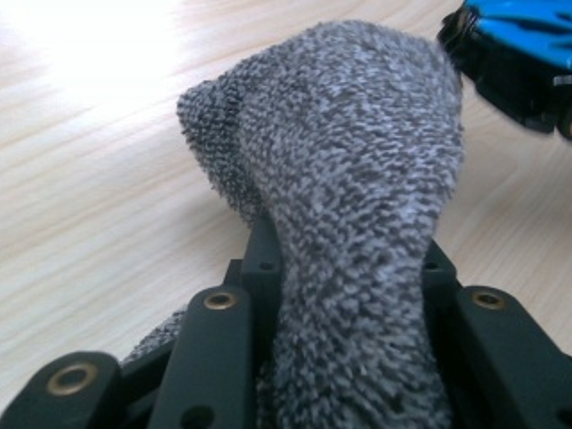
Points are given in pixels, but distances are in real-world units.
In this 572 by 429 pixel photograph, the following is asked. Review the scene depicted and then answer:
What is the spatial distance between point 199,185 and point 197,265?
0.035 meters

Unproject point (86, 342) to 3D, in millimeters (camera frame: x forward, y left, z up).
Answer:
(121, 62, -40)

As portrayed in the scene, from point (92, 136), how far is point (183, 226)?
0.188ft

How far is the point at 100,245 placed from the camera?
138mm

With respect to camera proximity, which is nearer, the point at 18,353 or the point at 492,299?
the point at 492,299

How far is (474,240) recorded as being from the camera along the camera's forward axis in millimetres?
164

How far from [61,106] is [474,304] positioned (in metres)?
0.175

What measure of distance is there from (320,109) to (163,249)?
9.1 cm

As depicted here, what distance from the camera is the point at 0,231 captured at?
0.443 feet

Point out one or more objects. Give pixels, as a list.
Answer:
- cloth (345, 179)

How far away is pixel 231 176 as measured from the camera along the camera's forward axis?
9.9 cm

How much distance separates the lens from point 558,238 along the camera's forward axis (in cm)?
17.2

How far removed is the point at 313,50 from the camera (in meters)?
0.080

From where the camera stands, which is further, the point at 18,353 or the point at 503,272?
the point at 503,272

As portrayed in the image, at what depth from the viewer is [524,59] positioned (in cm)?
9.3

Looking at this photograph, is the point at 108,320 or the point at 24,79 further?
the point at 24,79

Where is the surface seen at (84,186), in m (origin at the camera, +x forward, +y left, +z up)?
(0.149, 0.077, 0.011)

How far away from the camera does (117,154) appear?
0.159 metres
